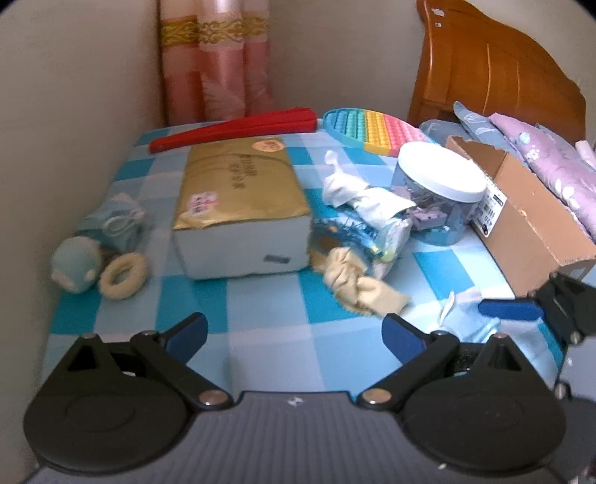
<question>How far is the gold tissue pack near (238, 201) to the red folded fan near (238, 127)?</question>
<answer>0.284 m</answer>
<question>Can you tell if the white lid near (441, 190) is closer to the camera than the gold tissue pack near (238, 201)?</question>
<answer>no</answer>
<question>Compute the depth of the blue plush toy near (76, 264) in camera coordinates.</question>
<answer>0.175 m</answer>
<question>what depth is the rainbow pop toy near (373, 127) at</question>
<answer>0.473 m</answer>
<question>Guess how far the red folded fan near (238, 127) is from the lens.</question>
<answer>0.415 m</answer>
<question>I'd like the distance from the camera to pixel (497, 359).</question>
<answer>0.071 m</answer>
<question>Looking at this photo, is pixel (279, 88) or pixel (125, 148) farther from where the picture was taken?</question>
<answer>pixel (279, 88)</answer>
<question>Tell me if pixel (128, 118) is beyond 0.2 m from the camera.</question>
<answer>yes</answer>
